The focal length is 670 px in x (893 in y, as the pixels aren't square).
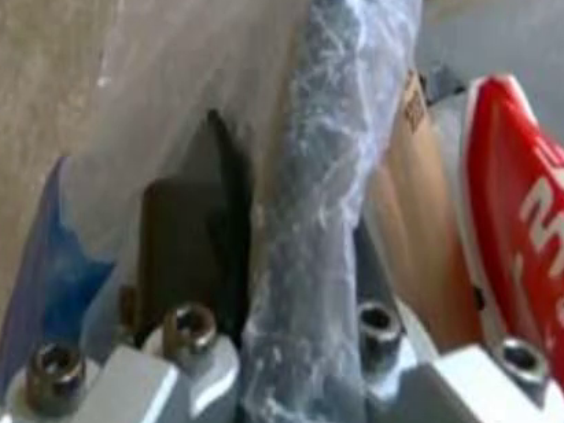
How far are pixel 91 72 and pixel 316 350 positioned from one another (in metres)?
0.389

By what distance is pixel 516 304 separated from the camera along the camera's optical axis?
0.418 ft

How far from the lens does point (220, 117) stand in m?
0.130

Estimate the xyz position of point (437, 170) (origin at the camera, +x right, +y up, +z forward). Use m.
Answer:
(0.032, 0.007, 0.150)

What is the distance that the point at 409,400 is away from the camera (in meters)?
0.094

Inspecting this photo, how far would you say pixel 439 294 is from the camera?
14.4 centimetres

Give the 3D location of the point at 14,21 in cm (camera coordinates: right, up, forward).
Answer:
(-18.6, 9.9, 44.3)

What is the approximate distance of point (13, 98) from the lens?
1.392 ft

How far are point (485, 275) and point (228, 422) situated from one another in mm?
65

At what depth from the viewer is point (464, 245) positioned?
146 mm

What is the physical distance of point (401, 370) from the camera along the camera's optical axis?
0.330 feet

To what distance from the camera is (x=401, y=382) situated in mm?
96

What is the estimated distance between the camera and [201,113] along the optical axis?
5.23 inches

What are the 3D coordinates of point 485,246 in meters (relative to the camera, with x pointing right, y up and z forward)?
(0.039, -0.005, 0.140)
